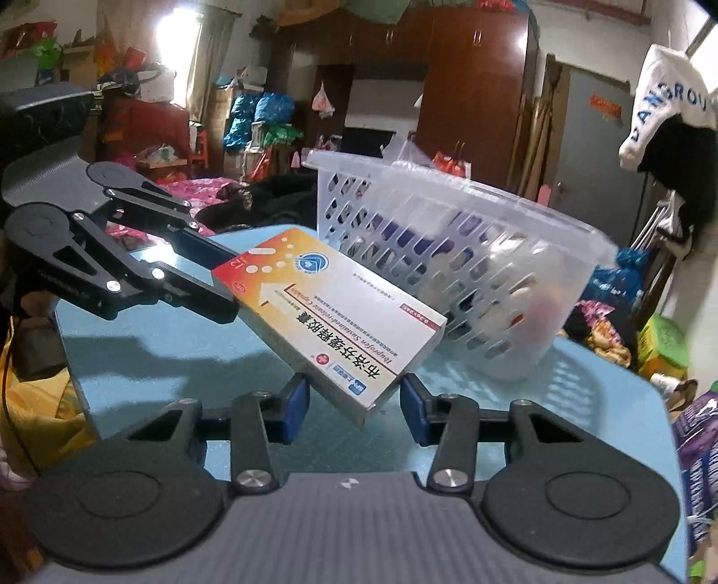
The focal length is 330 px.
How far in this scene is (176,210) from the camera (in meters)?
0.202

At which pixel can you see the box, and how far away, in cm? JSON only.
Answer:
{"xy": [332, 315], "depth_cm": 16.8}

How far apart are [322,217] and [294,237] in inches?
4.45

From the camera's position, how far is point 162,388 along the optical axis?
0.568ft

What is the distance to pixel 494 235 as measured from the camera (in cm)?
20.8

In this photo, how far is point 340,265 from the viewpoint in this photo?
19.3cm

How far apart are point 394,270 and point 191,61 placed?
3.940 metres

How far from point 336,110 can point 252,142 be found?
0.955 meters

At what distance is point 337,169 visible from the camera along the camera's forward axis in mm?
276

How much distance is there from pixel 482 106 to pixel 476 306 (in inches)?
97.06

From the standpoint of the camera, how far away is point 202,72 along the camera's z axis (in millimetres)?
2806

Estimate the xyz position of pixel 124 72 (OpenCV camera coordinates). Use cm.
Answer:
(-197.7, -194.9, 185.5)

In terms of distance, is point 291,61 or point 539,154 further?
point 291,61

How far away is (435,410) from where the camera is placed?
10.8 centimetres

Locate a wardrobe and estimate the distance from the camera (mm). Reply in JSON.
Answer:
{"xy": [471, 90], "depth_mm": 2048}

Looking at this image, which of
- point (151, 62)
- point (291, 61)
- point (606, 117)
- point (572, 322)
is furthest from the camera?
point (291, 61)

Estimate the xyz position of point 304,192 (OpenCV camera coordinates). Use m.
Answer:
(-0.220, -0.477, 1.439)

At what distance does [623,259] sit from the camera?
1253 mm

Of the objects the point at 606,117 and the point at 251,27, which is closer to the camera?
the point at 606,117
